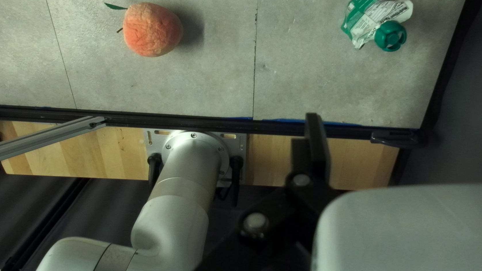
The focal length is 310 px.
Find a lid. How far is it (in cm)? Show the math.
Position in the image: (390, 35)
Endpoints: (380, 47), (400, 24)
Apparent size = √((400 - 380)² + (47 - 24)²) = 30 px
Physical size ≈ 3.0 cm
Distance from the camera = focal length × physical size / apparent size = 310 × 3.0 / 30 = 31.0 cm
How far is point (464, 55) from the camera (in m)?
0.485
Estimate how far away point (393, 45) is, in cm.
33.6
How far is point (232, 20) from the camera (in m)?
0.466
